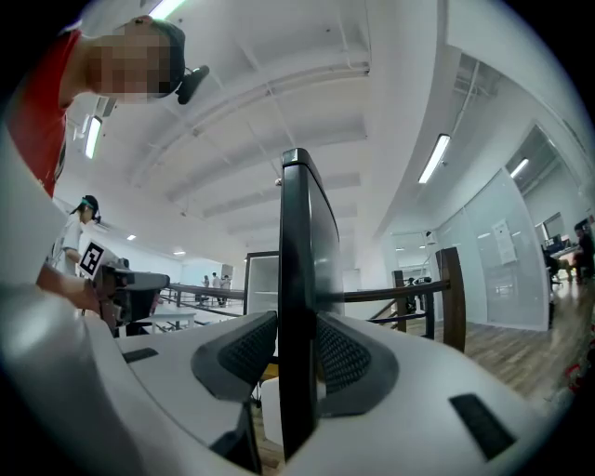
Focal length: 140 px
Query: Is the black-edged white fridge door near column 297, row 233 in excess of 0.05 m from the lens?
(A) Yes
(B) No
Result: (A) Yes
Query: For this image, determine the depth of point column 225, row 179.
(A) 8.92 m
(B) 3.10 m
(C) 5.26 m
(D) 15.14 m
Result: (B) 3.10 m
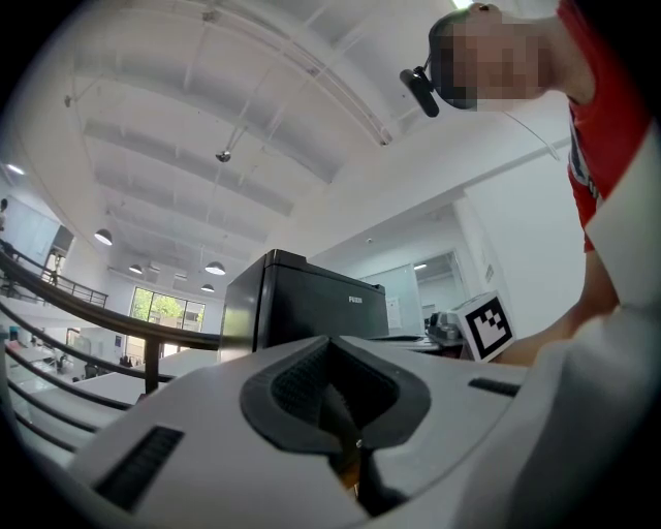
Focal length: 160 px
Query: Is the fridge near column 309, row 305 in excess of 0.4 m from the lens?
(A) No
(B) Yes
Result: (A) No
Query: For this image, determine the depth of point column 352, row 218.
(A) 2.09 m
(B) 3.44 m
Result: (A) 2.09 m
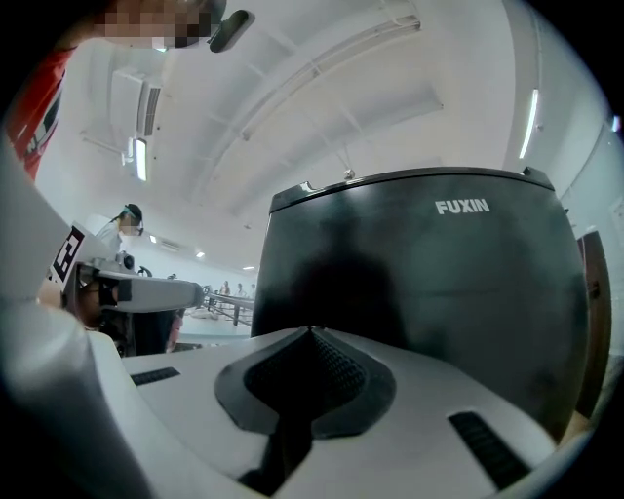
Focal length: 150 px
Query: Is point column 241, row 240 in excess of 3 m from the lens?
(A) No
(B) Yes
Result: (B) Yes
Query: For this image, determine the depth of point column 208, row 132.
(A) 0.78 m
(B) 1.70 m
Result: (B) 1.70 m
